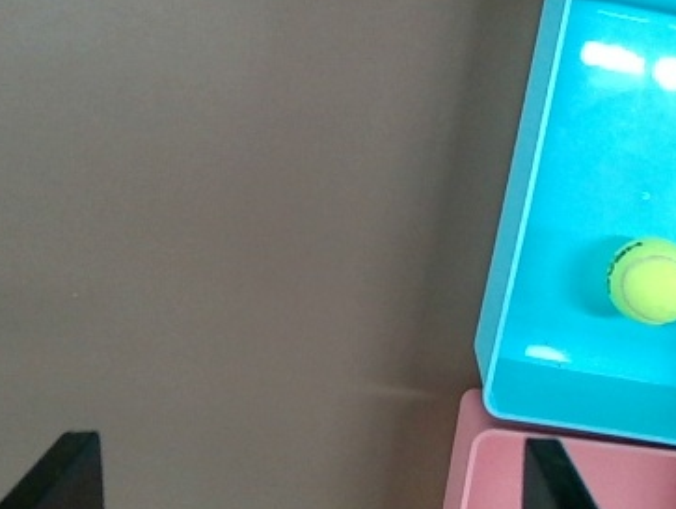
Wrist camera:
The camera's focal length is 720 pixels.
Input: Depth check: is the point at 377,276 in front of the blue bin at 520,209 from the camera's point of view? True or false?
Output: False.
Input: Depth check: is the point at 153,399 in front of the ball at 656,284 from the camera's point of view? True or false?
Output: False.
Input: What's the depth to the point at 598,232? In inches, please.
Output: Approx. 22.4 in.
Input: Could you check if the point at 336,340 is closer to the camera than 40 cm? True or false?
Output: False.
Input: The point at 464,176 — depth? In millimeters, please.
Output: Approx. 561 mm.
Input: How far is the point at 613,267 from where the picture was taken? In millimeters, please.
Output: Approx. 539 mm.
